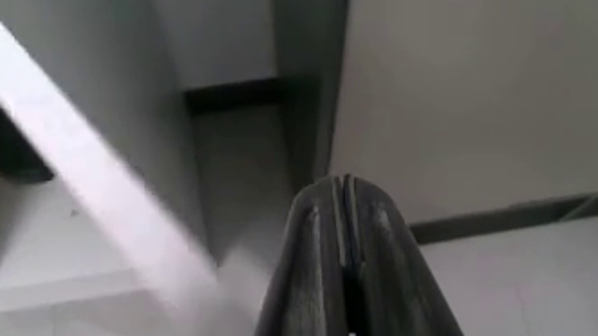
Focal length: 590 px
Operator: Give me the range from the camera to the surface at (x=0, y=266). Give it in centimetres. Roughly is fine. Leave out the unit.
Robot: 81
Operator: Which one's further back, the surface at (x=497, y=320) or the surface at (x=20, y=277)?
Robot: surface at (x=497, y=320)
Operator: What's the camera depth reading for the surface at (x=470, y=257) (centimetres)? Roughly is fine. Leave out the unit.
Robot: 97
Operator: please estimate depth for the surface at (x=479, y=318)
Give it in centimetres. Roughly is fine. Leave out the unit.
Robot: 94
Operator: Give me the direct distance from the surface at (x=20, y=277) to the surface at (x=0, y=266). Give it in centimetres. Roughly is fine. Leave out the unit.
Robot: 4
